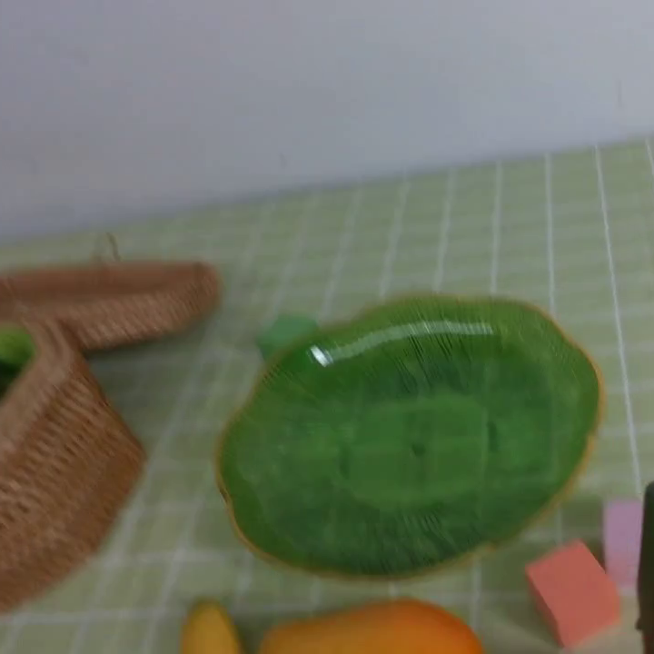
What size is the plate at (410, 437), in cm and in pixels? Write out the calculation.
True span ≈ 24.7 cm
Edge pixels: (222, 436), (596, 436)
Span in the image = 596 − 222 = 374 px
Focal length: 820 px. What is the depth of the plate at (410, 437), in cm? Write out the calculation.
Depth = focal length × true span ÷ span in the image = 820 × 24.7 ÷ 374 = 54.2 cm
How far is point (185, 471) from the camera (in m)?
0.602
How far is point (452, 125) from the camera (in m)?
0.840
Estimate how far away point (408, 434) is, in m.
0.578
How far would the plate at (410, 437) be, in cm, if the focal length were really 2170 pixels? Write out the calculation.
Depth = focal length × true span ÷ span in the image = 2170 × 24.7 ÷ 374 = 143.3 cm
